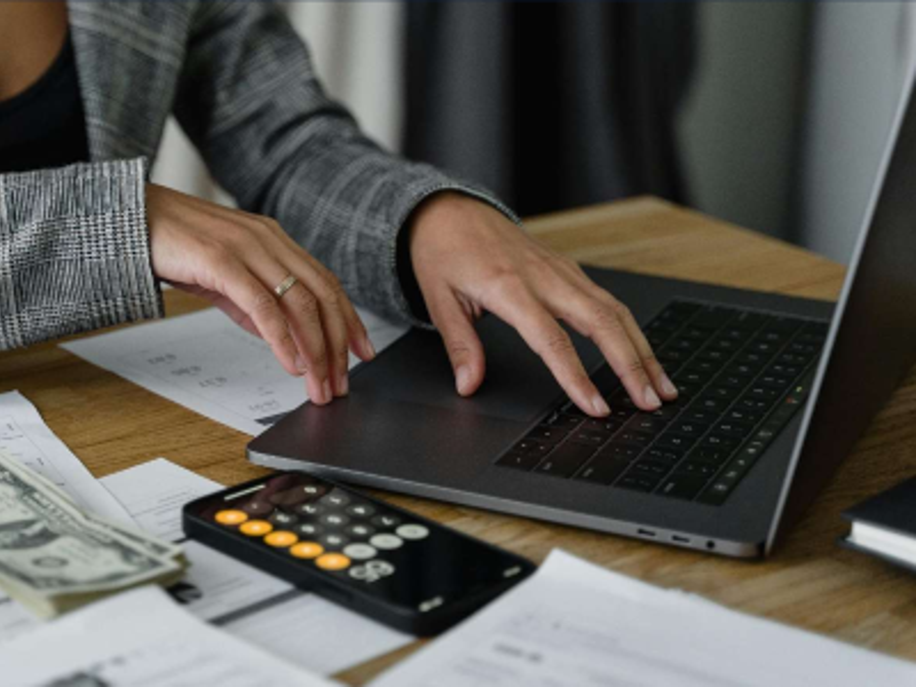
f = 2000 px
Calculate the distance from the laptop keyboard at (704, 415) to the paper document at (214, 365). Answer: 275 mm.
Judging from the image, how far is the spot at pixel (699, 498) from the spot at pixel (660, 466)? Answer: 33 mm.
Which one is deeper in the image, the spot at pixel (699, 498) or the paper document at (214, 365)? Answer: The paper document at (214, 365).
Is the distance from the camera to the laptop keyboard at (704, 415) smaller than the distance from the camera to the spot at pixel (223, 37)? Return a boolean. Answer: True
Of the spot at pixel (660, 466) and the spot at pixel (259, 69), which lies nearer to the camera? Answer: The spot at pixel (660, 466).
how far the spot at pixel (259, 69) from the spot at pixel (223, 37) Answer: 33 mm.
